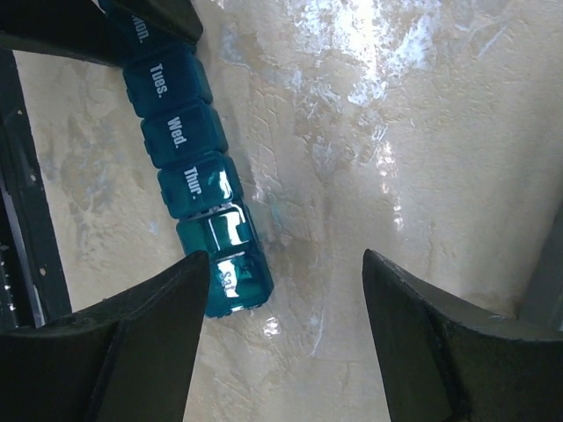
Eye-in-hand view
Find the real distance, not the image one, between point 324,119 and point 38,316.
Straight-line distance, point 324,119 to point 38,316: 24.4 centimeters.
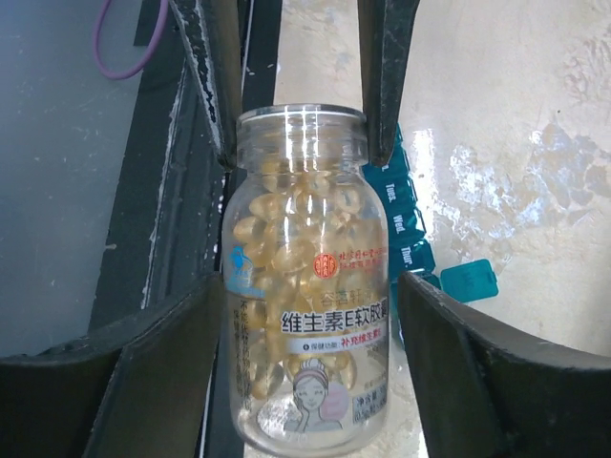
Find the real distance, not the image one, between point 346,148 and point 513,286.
Straight-line distance, point 346,148 to point 513,286: 26.7 centimeters.
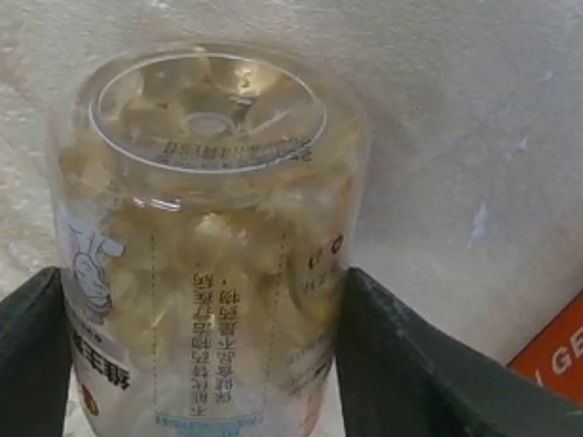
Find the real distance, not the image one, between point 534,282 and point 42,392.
Straight-line distance, point 534,282 to point 42,392: 10.7 centimeters.
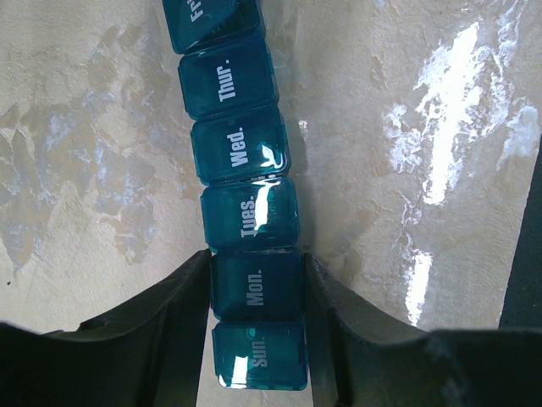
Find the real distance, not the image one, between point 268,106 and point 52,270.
Straight-line distance, point 268,106 to point 52,270: 16.9 centimeters.
